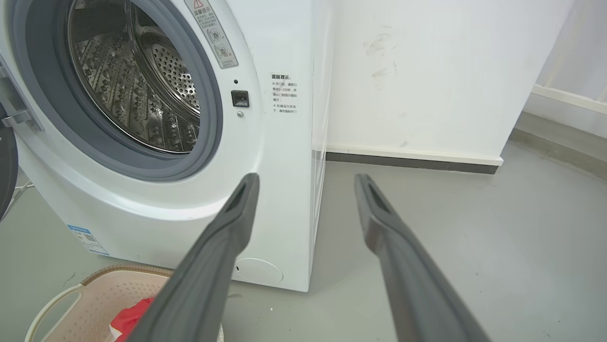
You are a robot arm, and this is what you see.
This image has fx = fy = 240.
- Give the depth of the spot at pixel (35, 102) relative to the camera. Report lengths in meters. Return JSON.
- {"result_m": 0.391}
- From the spot at pixel (173, 105), how far is the spot at pixel (153, 14) in meters? Return JSON.
- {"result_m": 0.543}
- Of the two, the spot at pixel (167, 104) and the spot at pixel (272, 123), which is closest to the camera? Return JSON.
- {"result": "spot at pixel (272, 123)"}
